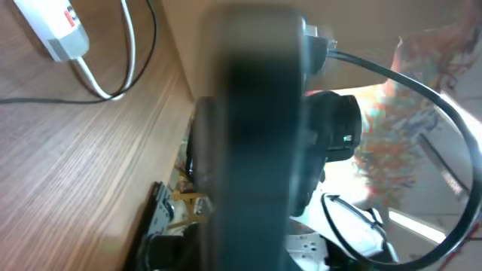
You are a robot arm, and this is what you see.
Relative to the hand, does the socket at pixel x=56, y=22 fall on the left or right?
Left.
How far forward until the jaws are level with the socket at pixel x=56, y=22 in millimetres? Roughly is fine.
259 mm.
